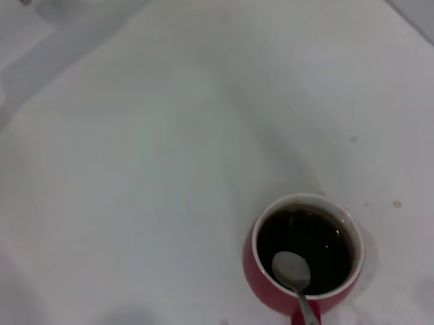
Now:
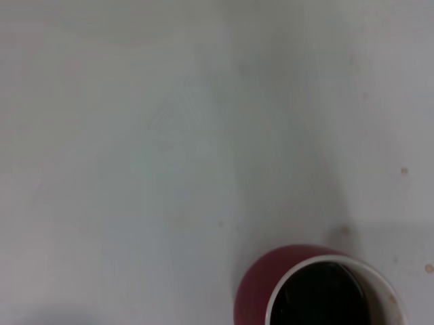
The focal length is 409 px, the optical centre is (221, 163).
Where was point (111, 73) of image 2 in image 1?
[115, 135]
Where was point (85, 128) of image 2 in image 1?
[106, 177]
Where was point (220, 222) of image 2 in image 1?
[220, 214]
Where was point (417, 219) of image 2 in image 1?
[371, 170]
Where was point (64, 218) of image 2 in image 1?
[106, 243]
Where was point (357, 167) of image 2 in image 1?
[312, 146]
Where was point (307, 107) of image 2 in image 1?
[262, 116]
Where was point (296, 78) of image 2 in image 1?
[248, 99]
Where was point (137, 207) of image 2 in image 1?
[156, 221]
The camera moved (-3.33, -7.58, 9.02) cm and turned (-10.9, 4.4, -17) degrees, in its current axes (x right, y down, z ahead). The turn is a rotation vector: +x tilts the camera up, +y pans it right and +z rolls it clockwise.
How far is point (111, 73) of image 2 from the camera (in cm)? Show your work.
Match in image 1: (115, 135)
Lens distortion: small
Corrected for the turn = (115, 135) rotated by (10.9, -4.4, 17) degrees = (102, 17)
Disparity in y = 17 − 73 = -56 px
Pixels from centre = 17 − 163 = -146 px
Depth = (focal length × move down − pixels from centre × move ahead) ÷ disparity = (409 × (-7.58) − (-146) × 9.02) ÷ (-56) = (-3100.22 − (-1316.92)) ÷ (-56) = -1783.3 ÷ (-56) = 31.8 cm
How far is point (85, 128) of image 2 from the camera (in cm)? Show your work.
Match in image 1: (106, 177)
Lens distortion: small
Corrected for the turn = (106, 177) rotated by (10.9, -4.4, 17) degrees = (82, 58)
Disparity in y = 58 − 128 = -70 px
Pixels from centre = 58 − 163 = -105 px
Depth = (focal length × move down − pixels from centre × move ahead) ÷ disparity = (409 × (-7.58) − (-105) × 9.02) ÷ (-70) = (-3100.22 − (-947.1)) ÷ (-70) = -2153.12 ÷ (-70) = 30.8 cm
